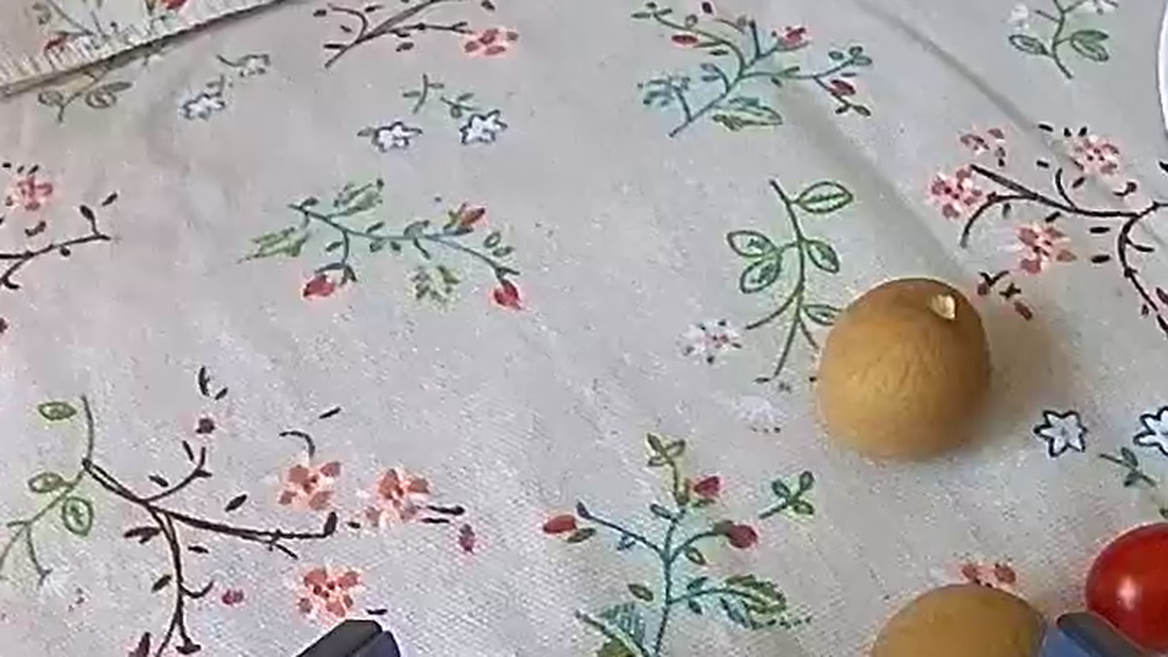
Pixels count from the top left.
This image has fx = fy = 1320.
Would the dull yellowish fruit seen at (x=906, y=358) appear on the left or right if this photo were shown mirrored?
A. left B. right
=> A. left
Would panning the wrist camera slightly left bring the dull yellowish fruit seen at (x=906, y=358) nearer the image centre?
A. no B. yes
=> A. no
